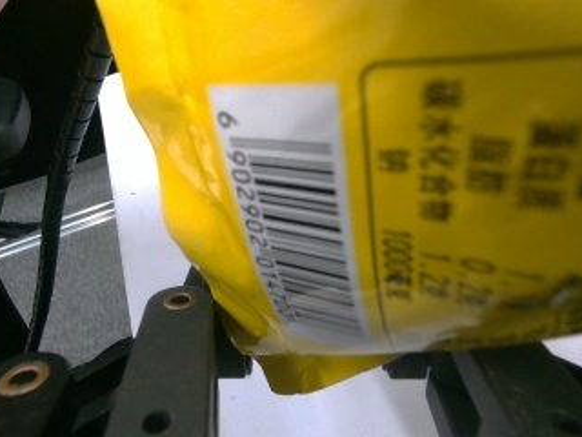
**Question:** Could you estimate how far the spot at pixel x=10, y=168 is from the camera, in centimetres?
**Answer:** 109.2 centimetres.

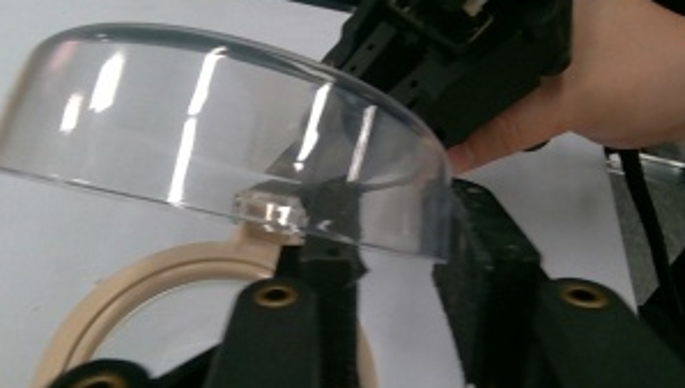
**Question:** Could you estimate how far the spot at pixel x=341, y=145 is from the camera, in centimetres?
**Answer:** 8.2 centimetres.

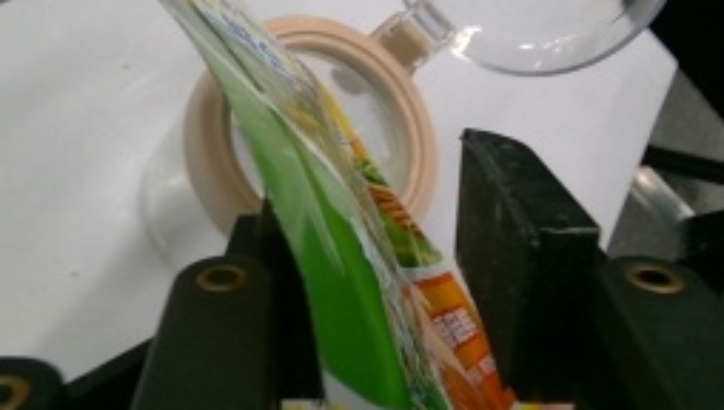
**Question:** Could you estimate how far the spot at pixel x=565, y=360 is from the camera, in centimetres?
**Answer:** 8.2 centimetres.

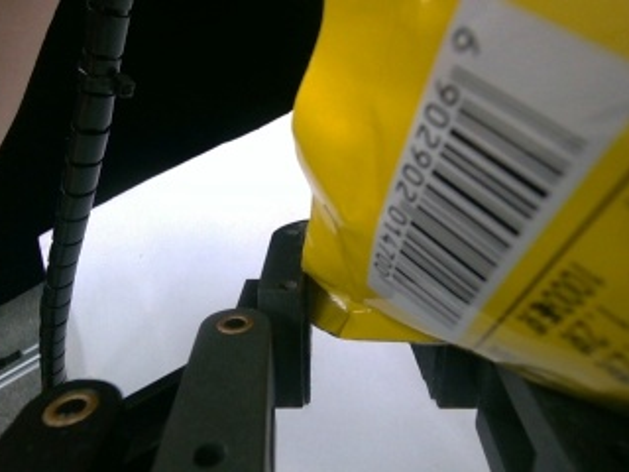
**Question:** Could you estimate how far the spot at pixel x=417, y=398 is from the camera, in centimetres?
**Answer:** 20.7 centimetres.

